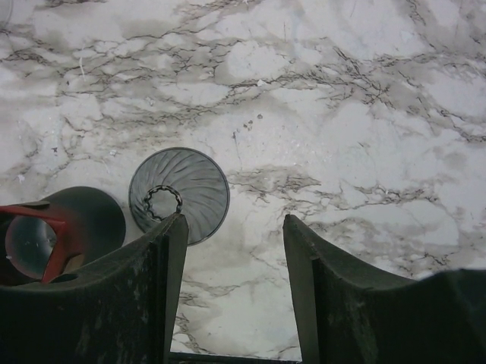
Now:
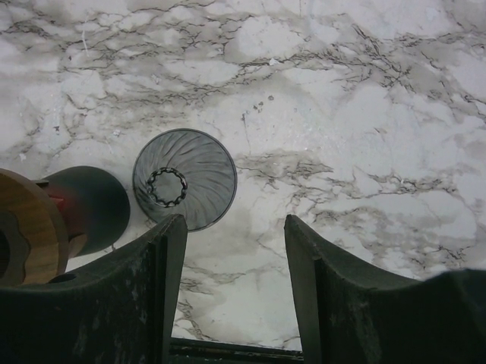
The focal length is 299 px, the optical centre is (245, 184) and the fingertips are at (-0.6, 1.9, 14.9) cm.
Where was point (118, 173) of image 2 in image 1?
[115, 191]
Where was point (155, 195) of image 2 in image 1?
[151, 212]
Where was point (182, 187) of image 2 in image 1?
[177, 203]
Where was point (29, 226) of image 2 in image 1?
[30, 246]
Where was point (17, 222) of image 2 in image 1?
[18, 243]
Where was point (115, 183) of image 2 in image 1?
[111, 201]
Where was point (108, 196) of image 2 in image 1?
[105, 215]
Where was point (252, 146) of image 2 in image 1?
[243, 163]
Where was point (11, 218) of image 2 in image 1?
[13, 239]
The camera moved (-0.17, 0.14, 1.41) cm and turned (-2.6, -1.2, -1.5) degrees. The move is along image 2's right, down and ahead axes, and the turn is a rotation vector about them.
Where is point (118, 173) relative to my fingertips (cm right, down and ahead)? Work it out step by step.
Same point in image 1: (115, 191)
Lens distortion: small
Without the rotation = (115, 191) rotated by (2.6, 1.2, 1.5) degrees = (122, 174)
Shift in x = 122 − 118 = 4 px, too small to triangulate
Depth ≈ 31.3 cm
Right of the camera = (x − centre x) × depth ÷ focal length = (118 − 245) × 31.3 ÷ 299 = -13.3 cm
Down from the camera = (y − centre y) × depth ÷ focal length = (173 − 184) × 31.3 ÷ 299 = -1.2 cm
Offset = (right, down, depth) − fingertips = (-13.3, -1.2, 31.3) − (-0.6, 1.9, 14.9) = (-12.7, -3.1, 16.4) cm
Between the fingers? no
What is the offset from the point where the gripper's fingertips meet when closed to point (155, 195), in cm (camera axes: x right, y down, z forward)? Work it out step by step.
Same point in image 1: (151, 212)
Lens distortion: small
Without the rotation = (151, 212) rotated by (2.6, 1.2, 1.5) degrees = (158, 196)
Shift in x = 158 − 155 = 3 px, too small to triangulate
Depth ≈ 23.5 cm
Right of the camera = (x − centre x) × depth ÷ focal length = (155 − 245) × 23.5 ÷ 299 = -7.1 cm
Down from the camera = (y − centre y) × depth ÷ focal length = (195 − 184) × 23.5 ÷ 299 = 0.9 cm
Offset = (right, down, depth) − fingertips = (-7.1, 0.9, 23.5) − (-0.6, 1.9, 14.9) = (-6.5, -1.0, 8.6) cm
Between the fingers? no
